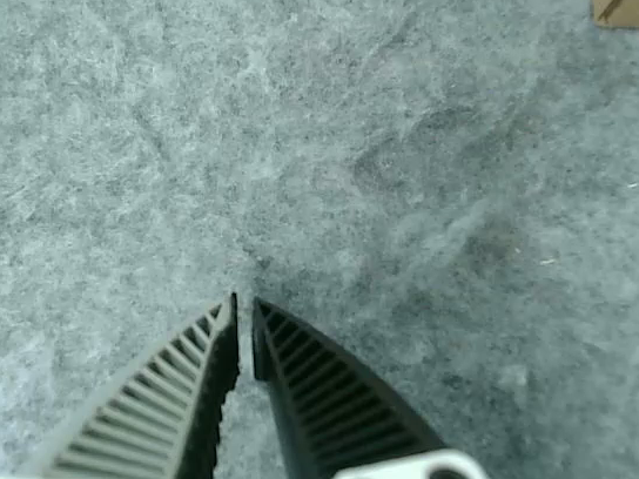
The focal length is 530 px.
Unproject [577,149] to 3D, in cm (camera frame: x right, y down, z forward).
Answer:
(7.4, -2.6, 15.6)

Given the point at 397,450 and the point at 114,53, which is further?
the point at 114,53

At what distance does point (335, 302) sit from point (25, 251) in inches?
3.69

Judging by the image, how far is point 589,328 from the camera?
147 mm

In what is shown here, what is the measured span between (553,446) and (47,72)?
0.604ft

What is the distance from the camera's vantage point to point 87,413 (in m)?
0.093

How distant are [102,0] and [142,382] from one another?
0.421ft

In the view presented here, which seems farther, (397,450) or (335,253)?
(335,253)

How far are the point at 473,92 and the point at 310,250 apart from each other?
0.067m

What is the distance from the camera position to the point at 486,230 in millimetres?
153

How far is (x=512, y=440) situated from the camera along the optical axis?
0.467 ft

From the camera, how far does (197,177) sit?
15.8 cm

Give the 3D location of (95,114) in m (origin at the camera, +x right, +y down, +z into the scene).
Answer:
(-0.069, -0.039, 0.162)

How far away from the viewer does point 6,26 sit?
0.169 meters

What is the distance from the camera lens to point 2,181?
0.160 metres

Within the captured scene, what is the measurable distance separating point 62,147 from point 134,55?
36mm

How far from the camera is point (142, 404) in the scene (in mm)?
96

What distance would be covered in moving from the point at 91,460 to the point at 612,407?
0.129 meters

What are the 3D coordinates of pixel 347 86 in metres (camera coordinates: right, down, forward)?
(0.008, -0.046, 0.162)

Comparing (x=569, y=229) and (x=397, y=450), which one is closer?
(x=397, y=450)

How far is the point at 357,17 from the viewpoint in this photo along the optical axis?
0.165 m
